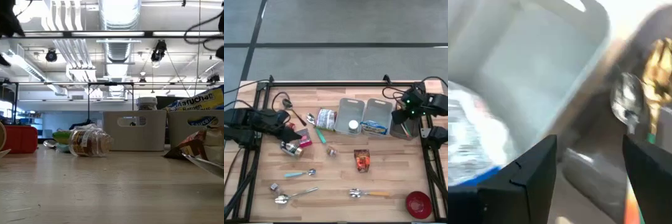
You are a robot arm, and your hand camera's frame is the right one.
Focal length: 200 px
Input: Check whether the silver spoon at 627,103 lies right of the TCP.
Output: Yes
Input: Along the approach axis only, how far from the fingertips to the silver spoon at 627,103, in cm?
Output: 9.8 cm
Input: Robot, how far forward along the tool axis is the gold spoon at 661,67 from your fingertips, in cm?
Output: 9.8 cm
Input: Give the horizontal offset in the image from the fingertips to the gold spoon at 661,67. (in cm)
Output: Right 7.2 cm
